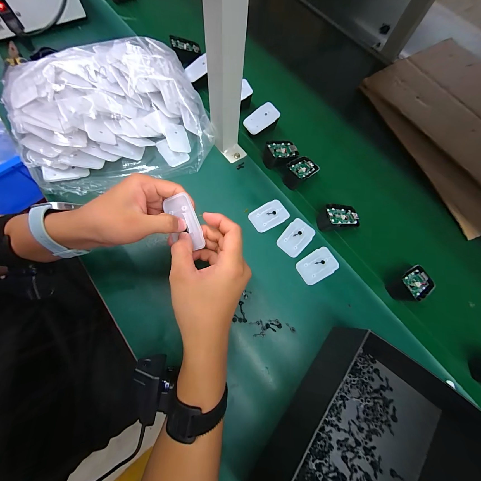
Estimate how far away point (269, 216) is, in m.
0.380
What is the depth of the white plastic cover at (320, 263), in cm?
35.7
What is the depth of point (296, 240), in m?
0.370
